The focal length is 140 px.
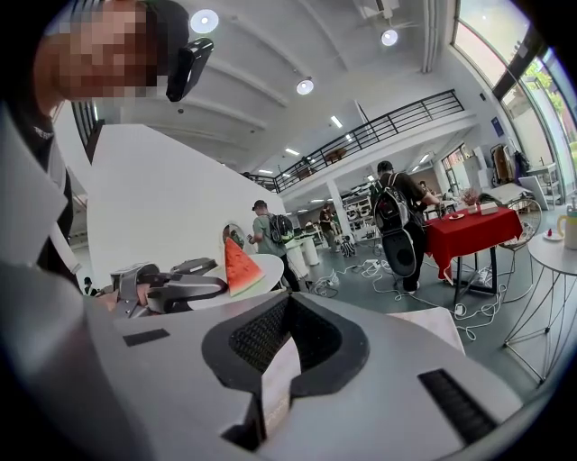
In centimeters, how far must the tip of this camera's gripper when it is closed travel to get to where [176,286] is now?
14.5

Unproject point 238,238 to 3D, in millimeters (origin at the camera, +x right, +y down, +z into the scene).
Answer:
(-986, 262, 2468)

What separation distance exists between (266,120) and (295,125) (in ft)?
4.11

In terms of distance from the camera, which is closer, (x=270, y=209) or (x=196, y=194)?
(x=196, y=194)

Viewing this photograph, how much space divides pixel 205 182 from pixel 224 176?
1.510ft

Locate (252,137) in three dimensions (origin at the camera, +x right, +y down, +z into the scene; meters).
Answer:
(-1.720, -3.986, 5.469)

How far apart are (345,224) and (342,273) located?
2108 mm

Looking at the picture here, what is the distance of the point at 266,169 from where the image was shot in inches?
272.81

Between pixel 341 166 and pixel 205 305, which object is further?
pixel 341 166

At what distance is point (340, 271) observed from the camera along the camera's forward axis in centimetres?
247.6

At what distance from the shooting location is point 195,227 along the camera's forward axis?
6.238 ft

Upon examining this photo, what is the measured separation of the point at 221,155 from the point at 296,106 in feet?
13.66

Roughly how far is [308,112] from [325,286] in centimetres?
599.7

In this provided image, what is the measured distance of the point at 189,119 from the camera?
11.511 ft

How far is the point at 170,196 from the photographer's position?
1.68 metres

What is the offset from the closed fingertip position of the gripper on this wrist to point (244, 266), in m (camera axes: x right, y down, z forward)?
(-0.052, 0.001, 0.061)

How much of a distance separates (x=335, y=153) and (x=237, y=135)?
4.26 m

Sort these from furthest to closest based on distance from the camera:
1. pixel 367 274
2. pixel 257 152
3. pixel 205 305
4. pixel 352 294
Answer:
pixel 257 152 → pixel 367 274 → pixel 352 294 → pixel 205 305

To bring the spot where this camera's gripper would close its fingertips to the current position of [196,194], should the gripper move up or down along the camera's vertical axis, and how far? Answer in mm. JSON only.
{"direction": "up", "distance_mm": 560}

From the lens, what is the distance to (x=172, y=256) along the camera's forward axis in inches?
59.63

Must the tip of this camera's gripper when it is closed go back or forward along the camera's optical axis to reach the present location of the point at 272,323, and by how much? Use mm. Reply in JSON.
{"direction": "back", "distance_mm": 26}

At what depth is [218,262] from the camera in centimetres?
203.4

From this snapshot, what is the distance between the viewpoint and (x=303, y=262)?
2932mm

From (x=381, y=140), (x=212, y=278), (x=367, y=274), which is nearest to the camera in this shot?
(x=212, y=278)

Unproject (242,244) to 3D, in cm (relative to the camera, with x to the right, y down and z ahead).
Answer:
(-90.8, 38.4, 249.3)

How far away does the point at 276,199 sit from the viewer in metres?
3.63

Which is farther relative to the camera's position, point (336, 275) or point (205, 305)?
point (336, 275)
